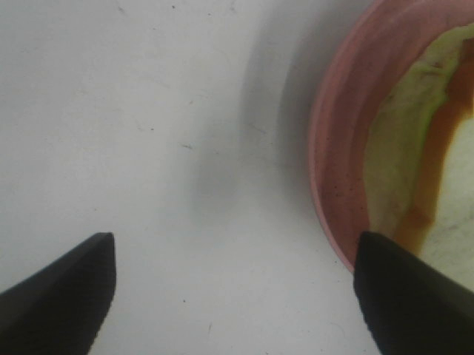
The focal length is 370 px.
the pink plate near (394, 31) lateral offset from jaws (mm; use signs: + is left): -89
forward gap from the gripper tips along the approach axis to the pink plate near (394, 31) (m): 0.11
